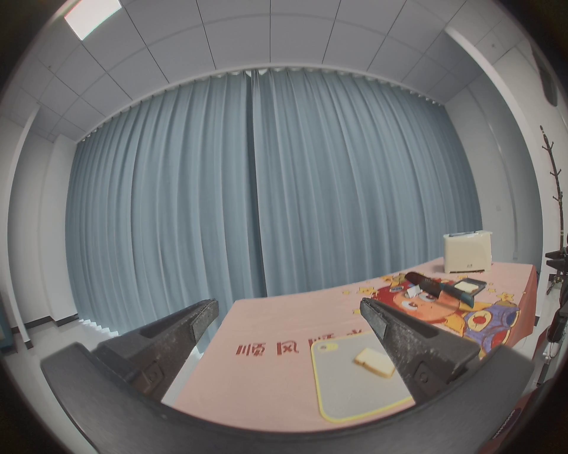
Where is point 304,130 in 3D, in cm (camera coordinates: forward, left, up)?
(119.3, -17.6, 83.6)

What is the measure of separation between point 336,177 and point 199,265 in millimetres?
1303

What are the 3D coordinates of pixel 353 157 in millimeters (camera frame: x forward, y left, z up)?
(1196, -606, 605)

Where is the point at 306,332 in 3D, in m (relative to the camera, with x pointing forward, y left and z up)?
(0.349, -0.059, -0.271)

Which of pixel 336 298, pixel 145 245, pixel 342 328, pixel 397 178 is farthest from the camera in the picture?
pixel 397 178

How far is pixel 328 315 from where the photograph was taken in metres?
0.414

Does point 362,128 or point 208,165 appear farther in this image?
point 362,128

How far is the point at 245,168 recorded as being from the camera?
111.9 cm

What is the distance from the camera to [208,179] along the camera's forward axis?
1125 millimetres

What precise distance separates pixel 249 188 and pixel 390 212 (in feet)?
3.983

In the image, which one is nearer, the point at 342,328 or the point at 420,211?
the point at 342,328

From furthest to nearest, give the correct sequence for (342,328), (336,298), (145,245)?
(145,245)
(336,298)
(342,328)

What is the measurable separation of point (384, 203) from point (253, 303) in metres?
1.286

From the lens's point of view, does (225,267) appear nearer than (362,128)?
Yes

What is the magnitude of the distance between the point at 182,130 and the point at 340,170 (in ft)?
4.838

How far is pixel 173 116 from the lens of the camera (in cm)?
114.8

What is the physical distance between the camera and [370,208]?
46.35 inches

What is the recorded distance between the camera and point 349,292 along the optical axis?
1.812 feet

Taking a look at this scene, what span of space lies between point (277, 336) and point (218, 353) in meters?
0.150

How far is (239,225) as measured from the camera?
3.611 feet

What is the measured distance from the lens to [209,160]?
113.5cm

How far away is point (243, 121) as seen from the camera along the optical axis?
1.153m

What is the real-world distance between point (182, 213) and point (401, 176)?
1.992m
